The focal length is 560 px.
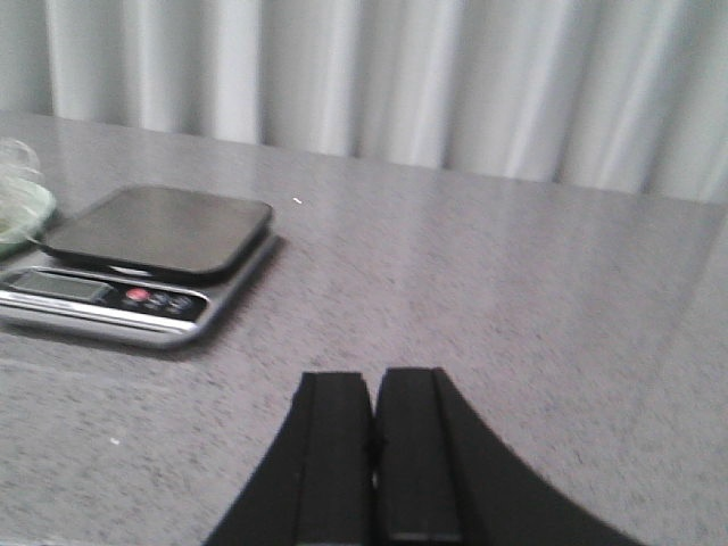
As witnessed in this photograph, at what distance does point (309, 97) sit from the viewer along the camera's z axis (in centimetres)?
80.3

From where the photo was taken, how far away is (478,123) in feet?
2.574

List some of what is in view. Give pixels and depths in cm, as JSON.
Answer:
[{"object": "scale", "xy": [143, 262], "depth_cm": 38.4}]

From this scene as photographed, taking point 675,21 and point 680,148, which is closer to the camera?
point 675,21

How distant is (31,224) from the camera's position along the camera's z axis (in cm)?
44.9

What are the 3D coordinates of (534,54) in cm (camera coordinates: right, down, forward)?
(22.4, -26.6, 72.9)

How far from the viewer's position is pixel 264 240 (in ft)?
1.530

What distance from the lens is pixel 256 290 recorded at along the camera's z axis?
43.4 centimetres

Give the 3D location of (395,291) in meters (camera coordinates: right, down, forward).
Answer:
(0.028, 0.026, 0.457)

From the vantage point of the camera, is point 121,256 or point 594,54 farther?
point 594,54

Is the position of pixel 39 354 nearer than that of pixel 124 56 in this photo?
Yes

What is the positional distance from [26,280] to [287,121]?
20.06 inches

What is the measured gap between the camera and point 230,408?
0.315 m

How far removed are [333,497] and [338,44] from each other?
0.742 metres

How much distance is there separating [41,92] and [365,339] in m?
0.726

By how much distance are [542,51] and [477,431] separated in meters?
0.729

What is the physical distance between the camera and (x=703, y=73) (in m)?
0.724

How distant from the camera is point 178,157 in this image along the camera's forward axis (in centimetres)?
70.8
